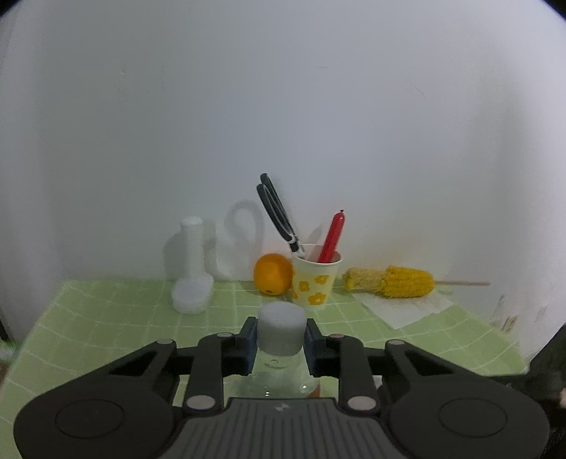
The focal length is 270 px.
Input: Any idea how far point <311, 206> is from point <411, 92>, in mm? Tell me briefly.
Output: The distance from point <311, 206> to point <411, 92> is 268mm.
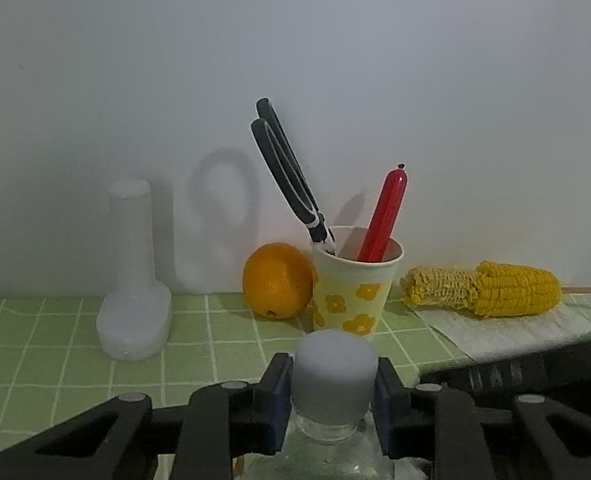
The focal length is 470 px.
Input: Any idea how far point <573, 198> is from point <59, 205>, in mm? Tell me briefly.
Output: The distance from point <573, 198> to point <59, 205> is 520mm.
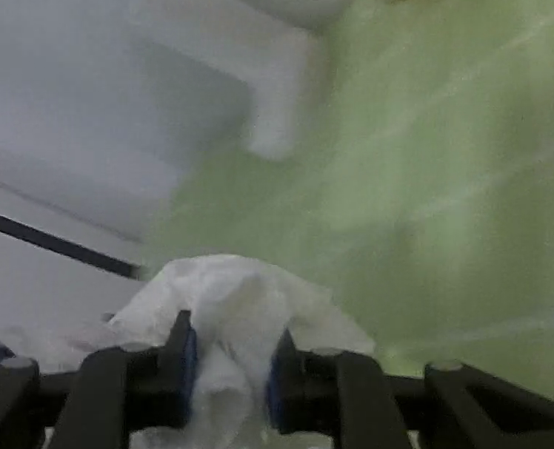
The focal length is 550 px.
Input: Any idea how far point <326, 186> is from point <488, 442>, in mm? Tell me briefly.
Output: The distance from point <326, 186> to point <488, 442> is 201mm.
